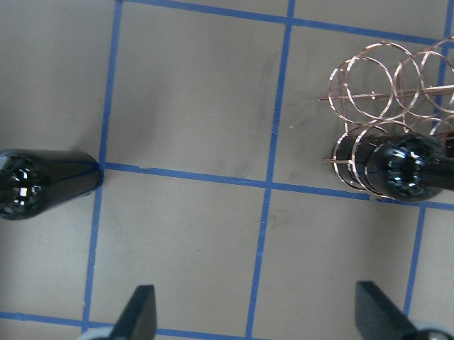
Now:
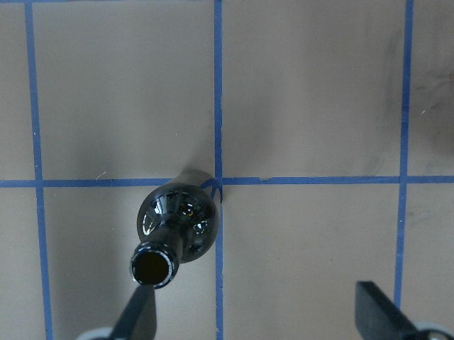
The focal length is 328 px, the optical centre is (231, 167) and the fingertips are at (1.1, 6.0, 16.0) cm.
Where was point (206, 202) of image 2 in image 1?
[45, 172]
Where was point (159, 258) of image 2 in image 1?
out of view
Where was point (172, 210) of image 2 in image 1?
[5, 170]
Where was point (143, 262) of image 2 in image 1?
out of view
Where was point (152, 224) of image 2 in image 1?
out of view
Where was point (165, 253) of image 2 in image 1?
out of view
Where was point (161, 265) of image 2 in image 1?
out of view
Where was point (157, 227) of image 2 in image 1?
out of view
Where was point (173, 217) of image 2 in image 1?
[2, 176]
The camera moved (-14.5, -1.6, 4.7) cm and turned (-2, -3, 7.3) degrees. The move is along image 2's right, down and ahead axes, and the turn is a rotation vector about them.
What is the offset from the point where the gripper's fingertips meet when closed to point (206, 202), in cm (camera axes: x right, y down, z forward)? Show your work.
Same point in image 1: (45, 172)
Lens distortion: small
Corrected for the turn = (45, 172) rotated by (2, 3, -7.3) degrees = (69, 182)
Parallax in x = 69 − 206 = -137 px
Pixels from centre = 69 − 231 = -162 px
Depth = (focal length × move right − pixels from centre × move ahead) / parallax = (328 × (-14.5) − (-162) × 4.7) / (-137) = (-4756 − (-761.4)) / (-137) = -3994.6 / (-137) = 29.2 cm
Right of the camera = (x − centre x) × depth / focal length = (206 − 231) × 29.2 / 328 = -2.2 cm
Down from the camera = (y − centre y) × depth / focal length = (202 − 167) × 29.2 / 328 = 3.1 cm
Offset = (right, down, depth) − fingertips = (-2.2, 3.1, 29.2) − (1.1, 6.0, 16.0) = (-3.3, -2.9, 13.2) cm
Would the fingertips close on that exact spot? no
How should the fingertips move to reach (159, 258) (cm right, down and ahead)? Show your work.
Same point in image 1: out of view, so can't triangulate
Estimated depth ≈ 19.1 cm
Right of the camera = (x − centre x) × depth / focal length = (159 − 231) × 19.1 / 328 = -4.2 cm
Down from the camera = (y − centre y) × depth / focal length = (258 − 167) × 19.1 / 328 = 5.3 cm
Offset = (right, down, depth) − fingertips = (-4.2, 5.3, 19.1) − (1.1, 6.0, 16.0) = (-5.3, -0.7, 3.1) cm
Would the fingertips close on that exact spot? no
